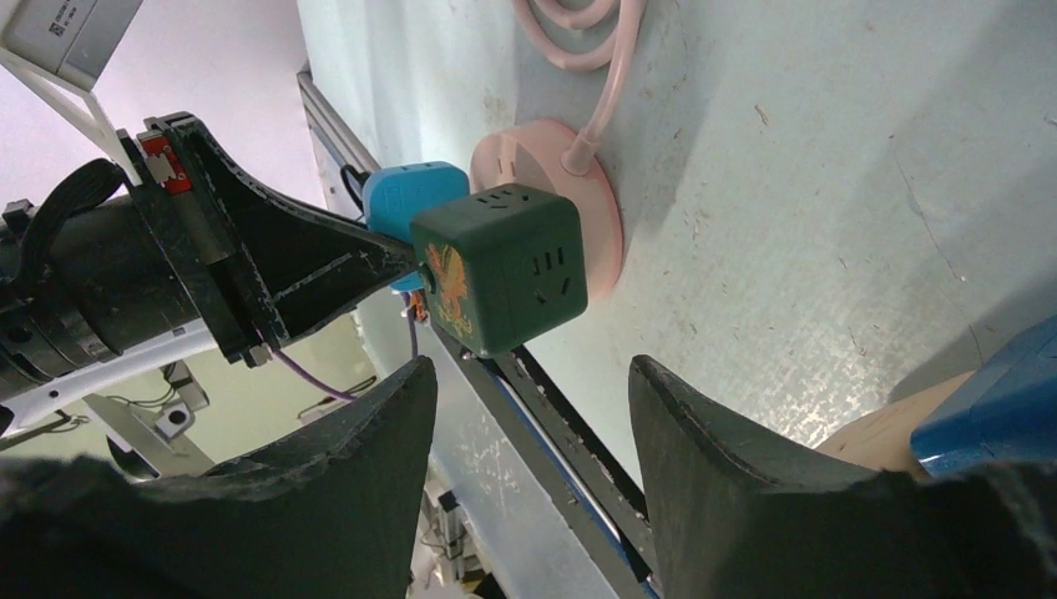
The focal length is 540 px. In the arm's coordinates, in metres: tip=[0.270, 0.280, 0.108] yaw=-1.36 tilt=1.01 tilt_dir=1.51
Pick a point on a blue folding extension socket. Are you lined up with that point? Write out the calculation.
Blue folding extension socket: pixel (992, 423)
Spot straight below the gripper: (767, 253)
Gap right in the image ≈ 0.084 m
Gap up in the image ≈ 0.027 m (measured in the arm's xy plane; from this camera angle, the point appears below the landing spot)
Image right, in the arm's axes = (cos(yaw), sin(yaw)) = (cos(-1.36), sin(-1.36)) = (0.209, -0.978)
Image up, in the arm's axes = (-sin(yaw), cos(yaw)) = (0.978, 0.209)
Move = gap right · image right + gap up · image up = 0.084 · (0.209, -0.978) + 0.027 · (0.978, 0.209) = (0.044, -0.077) m
New position = tip + move = (0.270, 0.280) + (0.044, -0.077) = (0.314, 0.203) m
Length of the move = √(0.044² + (-0.077)²) = 0.089 m
Lined up (within 0.02 m)? 0.089 ≥ 0.02, so no
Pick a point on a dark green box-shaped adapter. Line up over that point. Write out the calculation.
Dark green box-shaped adapter: pixel (496, 240)
Spot straight below the gripper: (767, 253)
Gap right in the image ≈ -0.061 m
Gap up in the image ≈ 0.002 m
Image right, in the arm's axes = (cos(yaw), sin(yaw)) = (cos(-1.36), sin(-1.36)) = (0.209, -0.978)
Image up, in the arm's axes = (-sin(yaw), cos(yaw)) = (0.978, 0.209)
Move = gap right · image right + gap up · image up = -0.061 · (0.209, -0.978) + 0.002 · (0.978, 0.209) = (-0.011, 0.060) m
New position = tip + move = (0.270, 0.280) + (-0.011, 0.060) = (0.259, 0.340) m
Length of the move = √((-0.011)² + 0.060²) = 0.061 m
Already lined up (within 0.02 m)? 0.061 ≥ 0.02, so no
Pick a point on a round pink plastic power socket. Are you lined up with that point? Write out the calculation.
Round pink plastic power socket: pixel (519, 152)
Spot straight below the gripper: (767, 253)
Gap right in the image ≈ -0.115 m
Gap up in the image ≈ 0.007 m
Image right, in the arm's axes = (cos(yaw), sin(yaw)) = (cos(-1.36), sin(-1.36)) = (0.209, -0.978)
Image up, in the arm's axes = (-sin(yaw), cos(yaw)) = (0.978, 0.209)
Move = gap right · image right + gap up · image up = -0.115 · (0.209, -0.978) + 0.007 · (0.978, 0.209) = (-0.017, 0.114) m
New position = tip + move = (0.270, 0.280) + (-0.017, 0.114) = (0.253, 0.394) m
Length of the move = √((-0.017)² + 0.114²) = 0.115 m
Lined up (within 0.02 m)? 0.115 ≥ 0.02, so no
